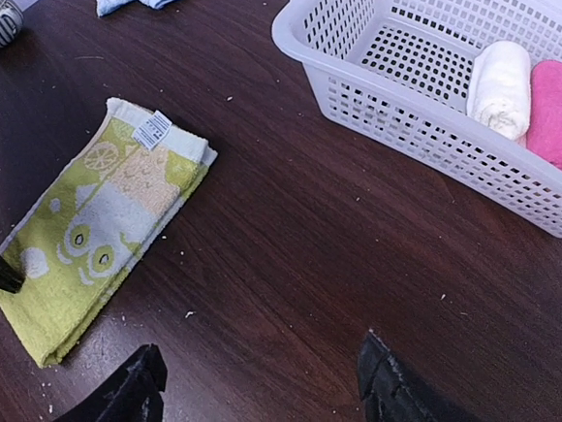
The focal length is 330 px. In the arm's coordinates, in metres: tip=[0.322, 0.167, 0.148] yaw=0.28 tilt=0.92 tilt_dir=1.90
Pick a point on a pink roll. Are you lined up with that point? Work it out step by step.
Pink roll: pixel (537, 133)
Spot straight below the gripper: (275, 358)
Gap right in the image ≈ 0.246 m
Gap up in the image ≈ 0.150 m
Image right, in the arm's axes = (cos(yaw), sin(yaw)) = (cos(0.28), sin(0.28)) = (0.961, 0.276)
Image up, in the arm's axes = (-sin(yaw), cos(yaw)) = (-0.276, 0.961)
Move = gap right × image right + gap up × image up = 0.246 × (0.961, 0.276) + 0.150 × (-0.276, 0.961) = (0.195, 0.212) m
New position = tip + move = (0.322, 0.167) + (0.195, 0.212) = (0.517, 0.379) m
Distance to move = √(0.195² + 0.212²) = 0.288 m
Lined up (within 0.02 m)? 0.288 ≥ 0.02, so no
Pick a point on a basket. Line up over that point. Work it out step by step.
Basket: pixel (386, 33)
Spot straight below the gripper: (275, 358)
Gap right in the image ≈ 0.146 m
Gap up in the image ≈ 0.328 m
Image right, in the arm's axes = (cos(yaw), sin(yaw)) = (cos(0.28), sin(0.28)) = (0.961, 0.276)
Image up, in the arm's axes = (-sin(yaw), cos(yaw)) = (-0.276, 0.961)
Move = gap right × image right + gap up × image up = 0.146 × (0.961, 0.276) + 0.328 × (-0.276, 0.961) = (0.050, 0.356) m
New position = tip + move = (0.322, 0.167) + (0.050, 0.356) = (0.372, 0.523) m
Distance to move = √(0.050² + 0.356²) = 0.359 m
Lined up already (within 0.02 m)? 0.359 ≥ 0.02, so no
